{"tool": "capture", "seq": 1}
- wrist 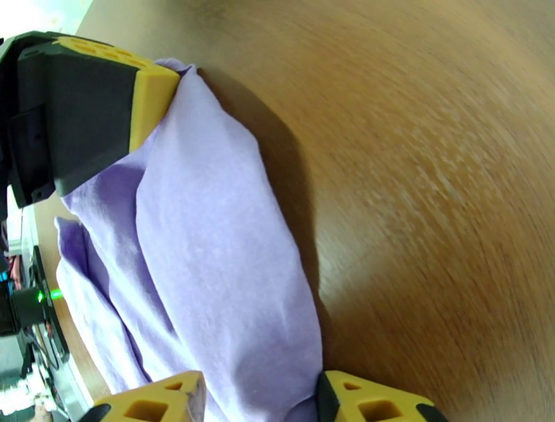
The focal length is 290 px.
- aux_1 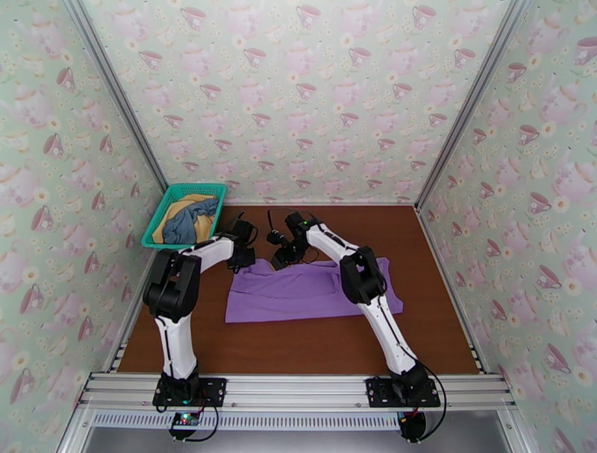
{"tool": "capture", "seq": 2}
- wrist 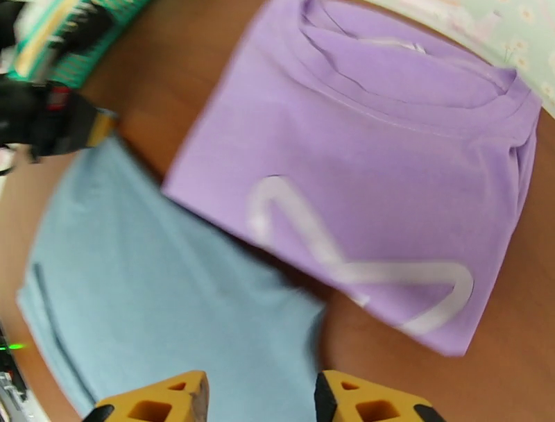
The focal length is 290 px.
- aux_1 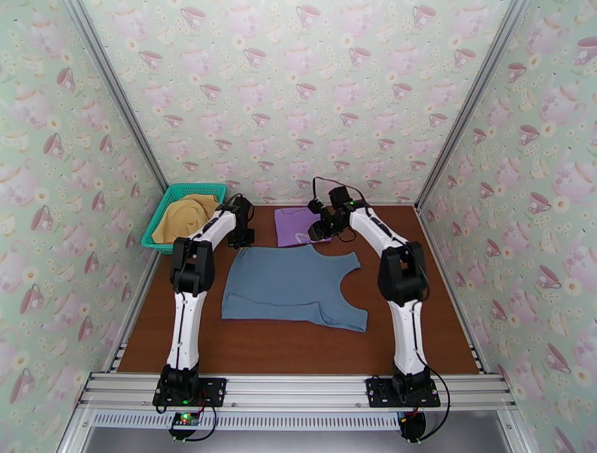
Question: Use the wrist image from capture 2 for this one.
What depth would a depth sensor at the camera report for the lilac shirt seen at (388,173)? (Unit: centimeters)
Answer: The range from the camera to the lilac shirt seen at (388,173) is 13.6 centimetres.

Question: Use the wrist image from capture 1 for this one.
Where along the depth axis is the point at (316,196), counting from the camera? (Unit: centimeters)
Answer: The distance from the camera to the point at (316,196) comes out to 9.0 centimetres.

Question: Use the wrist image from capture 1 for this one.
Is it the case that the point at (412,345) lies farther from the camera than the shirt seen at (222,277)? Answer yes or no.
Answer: no

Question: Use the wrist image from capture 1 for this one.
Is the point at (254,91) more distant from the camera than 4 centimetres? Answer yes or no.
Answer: yes

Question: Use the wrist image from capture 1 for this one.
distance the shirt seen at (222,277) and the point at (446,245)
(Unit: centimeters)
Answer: The estimated distance from the point at (446,245) to the shirt seen at (222,277) is 7.3 centimetres.

